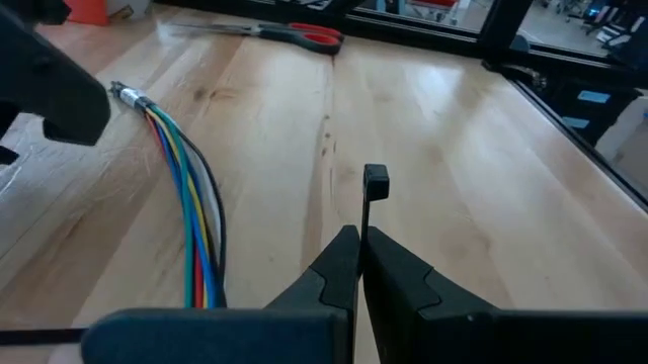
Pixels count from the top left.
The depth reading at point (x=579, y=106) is 471 millimetres.
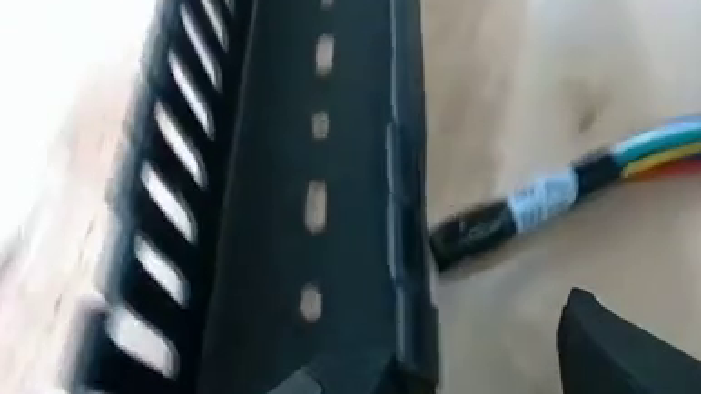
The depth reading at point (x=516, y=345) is 121 millimetres.
